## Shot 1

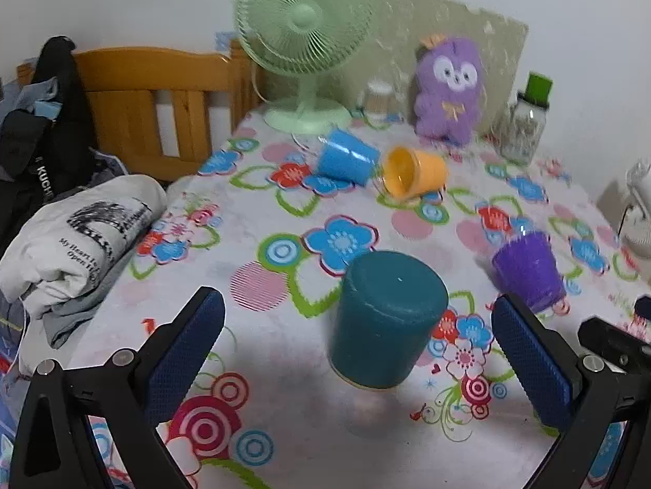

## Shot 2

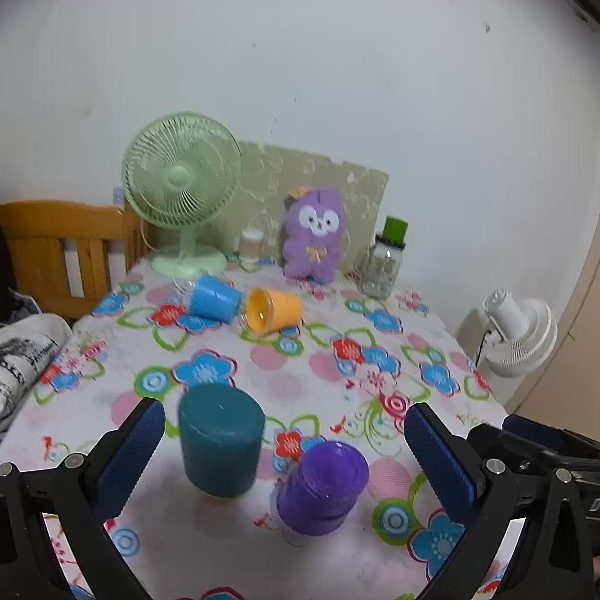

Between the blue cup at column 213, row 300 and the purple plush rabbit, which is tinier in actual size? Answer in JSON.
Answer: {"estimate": "blue cup"}
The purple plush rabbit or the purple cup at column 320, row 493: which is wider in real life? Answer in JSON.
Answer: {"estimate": "purple plush rabbit"}
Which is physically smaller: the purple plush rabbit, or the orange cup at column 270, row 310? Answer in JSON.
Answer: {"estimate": "orange cup"}
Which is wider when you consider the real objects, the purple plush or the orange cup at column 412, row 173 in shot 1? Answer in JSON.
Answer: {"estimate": "purple plush"}
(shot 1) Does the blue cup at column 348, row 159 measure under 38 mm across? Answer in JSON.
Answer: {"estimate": false}
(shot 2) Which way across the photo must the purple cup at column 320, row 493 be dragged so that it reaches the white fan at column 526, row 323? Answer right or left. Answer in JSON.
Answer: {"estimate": "right"}
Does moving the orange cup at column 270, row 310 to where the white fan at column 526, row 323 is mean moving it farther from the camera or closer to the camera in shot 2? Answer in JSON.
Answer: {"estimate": "farther"}
